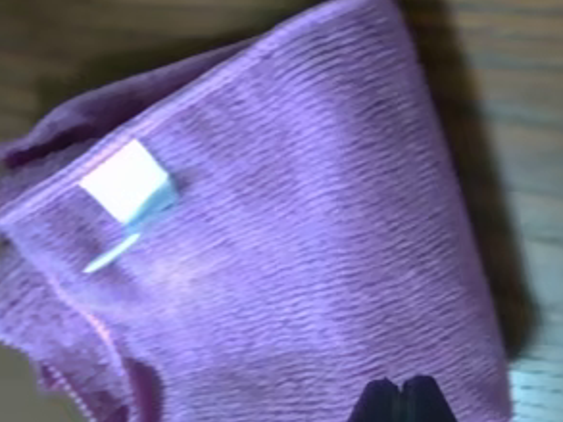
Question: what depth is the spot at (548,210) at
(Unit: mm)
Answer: 161 mm

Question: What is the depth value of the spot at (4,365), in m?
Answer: 0.291 m

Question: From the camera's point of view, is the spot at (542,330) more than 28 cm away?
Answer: no

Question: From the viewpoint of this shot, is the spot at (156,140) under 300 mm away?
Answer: yes

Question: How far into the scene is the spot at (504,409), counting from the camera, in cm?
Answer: 16.6 cm

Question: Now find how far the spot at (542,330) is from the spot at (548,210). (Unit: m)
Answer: 0.038 m

